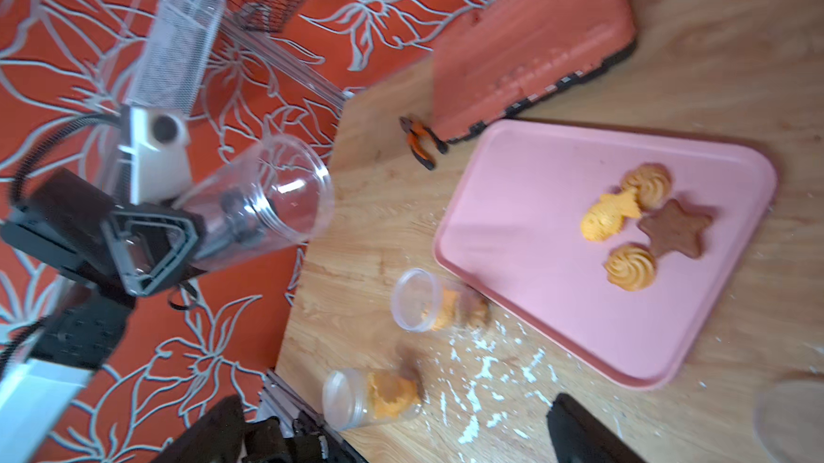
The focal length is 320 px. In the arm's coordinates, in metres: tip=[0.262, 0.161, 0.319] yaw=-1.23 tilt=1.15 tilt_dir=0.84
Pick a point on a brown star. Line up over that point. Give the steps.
Brown star: at (674, 228)
Spot straight below the gripper: (648, 407)
Offset right in the picture: about 0.062 m
Offset up in the picture: about 0.133 m
Picture right, in the arm's axes = (cos(yaw), sin(yaw)) = (cos(-1.23), sin(-1.23)) = (0.334, -0.942)
Picture up, in the arm's axes = (-sin(yaw), cos(yaw)) = (0.942, 0.334)
Move = offset right * picture right + offset up * picture up = 0.062 * (0.334, -0.942) + 0.133 * (0.942, 0.334) = (0.146, -0.014) m
Goal = tip + move = (0.262, 0.161) + (0.146, -0.014) = (0.408, 0.147) m
Length of the move = sqrt(0.146^2 + (-0.014)^2) = 0.147 m
Lined up to begin with (within 0.02 m)? 0.147 >= 0.02, so no
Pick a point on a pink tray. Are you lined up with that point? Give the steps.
Pink tray: at (511, 243)
Spot straight below the gripper: (648, 407)
Offset right in the picture: about -0.095 m
Offset up in the picture: about 0.175 m
Picture right, in the arm's axes = (cos(yaw), sin(yaw)) = (cos(-1.23), sin(-1.23)) = (0.334, -0.942)
Picture up, in the arm's axes = (-sin(yaw), cos(yaw)) = (0.942, 0.334)
Move = offset right * picture right + offset up * picture up = -0.095 * (0.334, -0.942) + 0.175 * (0.942, 0.334) = (0.133, 0.148) m
Goal = tip + move = (0.262, 0.161) + (0.133, 0.148) = (0.395, 0.309) m
Length of the move = sqrt(0.133^2 + 0.148^2) = 0.199 m
Lined up (within 0.02 m)? 0.199 >= 0.02, so no
